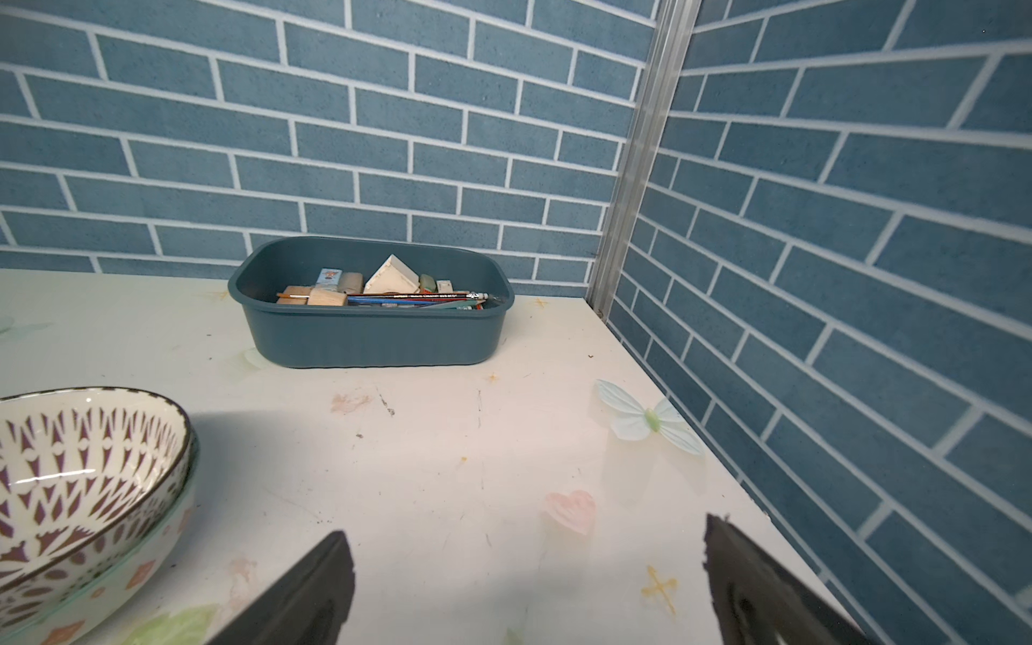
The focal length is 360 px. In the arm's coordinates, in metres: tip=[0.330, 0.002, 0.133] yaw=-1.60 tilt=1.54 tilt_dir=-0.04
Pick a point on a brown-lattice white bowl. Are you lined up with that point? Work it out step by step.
Brown-lattice white bowl: pixel (94, 446)
Where the gripper would land if it went straight down: below the image
Offset right in the image ≈ -0.219 m
Offset up in the image ≈ 0.084 m
Image right, in the arm's axes = (cos(yaw), sin(yaw)) = (cos(-1.60), sin(-1.60)) = (-0.029, -1.000)
Image up, in the arm's axes = (-sin(yaw), cos(yaw)) = (1.000, -0.029)
Move = offset right × image right + offset up × image up = -0.219 × (-0.029, -1.000) + 0.084 × (1.000, -0.029) = (0.090, 0.217) m
New position = tip + move = (0.330, 0.002) + (0.090, 0.217) = (0.420, 0.219) m
Distance to move = √(0.090² + 0.217²) = 0.235 m
Lined up (within 0.02 m)? 0.235 ≥ 0.02, so no
